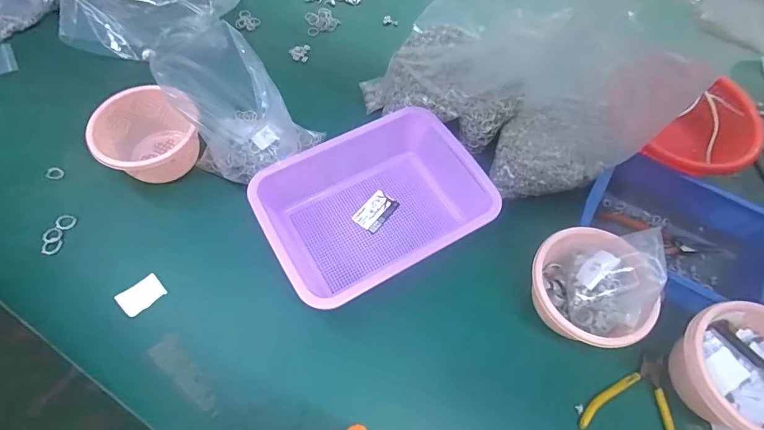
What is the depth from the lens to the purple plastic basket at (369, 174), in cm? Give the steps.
Opposite edges: (274, 253), (463, 146)
True size across the view ≈ 31.7 cm
Apparent size = √((463 − 274)² + (253 − 146)²) = 217 px
Focal length ≈ 420 px
Depth = focal length × true size ÷ apparent size = 420 × 31.7 ÷ 217 = 61.4 cm
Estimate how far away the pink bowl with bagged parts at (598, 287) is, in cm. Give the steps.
Opposite edges: (531, 283), (666, 283)
True size across the view ≈ 17.4 cm
Apparent size = 666 − 531 = 135 px
Depth = focal length × true size ÷ apparent size = 420 × 17.4 ÷ 135 = 54.1 cm
